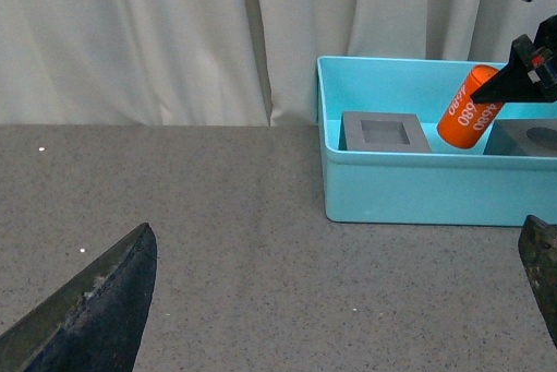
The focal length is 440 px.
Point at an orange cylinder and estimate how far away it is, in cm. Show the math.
Location: (464, 120)
Endpoints: (455, 95), (493, 119)
Apparent size = √((493 − 455)² + (119 − 95)²) = 45 px
Actual size ≈ 4.9 cm
Depth = focal length × actual size ÷ apparent size = 440 × 4.9 ÷ 45 = 47.9 cm
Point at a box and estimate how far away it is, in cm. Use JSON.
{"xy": [450, 184], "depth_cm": 44.1}
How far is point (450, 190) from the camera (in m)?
0.446
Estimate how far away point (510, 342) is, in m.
0.366
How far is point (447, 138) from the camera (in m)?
0.507
